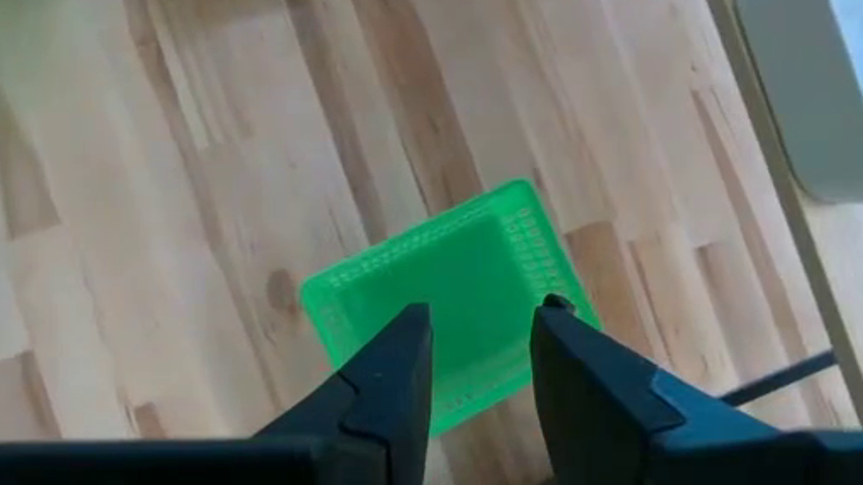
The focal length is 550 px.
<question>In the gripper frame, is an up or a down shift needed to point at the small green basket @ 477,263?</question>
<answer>down</answer>
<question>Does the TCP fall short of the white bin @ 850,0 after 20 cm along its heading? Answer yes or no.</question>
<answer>no</answer>
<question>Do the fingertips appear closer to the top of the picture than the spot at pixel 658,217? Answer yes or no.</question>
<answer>no</answer>
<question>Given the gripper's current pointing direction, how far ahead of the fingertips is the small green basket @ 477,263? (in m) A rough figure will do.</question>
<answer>about 0.26 m</answer>
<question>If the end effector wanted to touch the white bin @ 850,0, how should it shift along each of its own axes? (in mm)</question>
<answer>right by 150 mm / up by 65 mm / forward by 131 mm</answer>
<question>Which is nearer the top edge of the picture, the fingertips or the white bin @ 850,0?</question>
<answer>the white bin @ 850,0</answer>
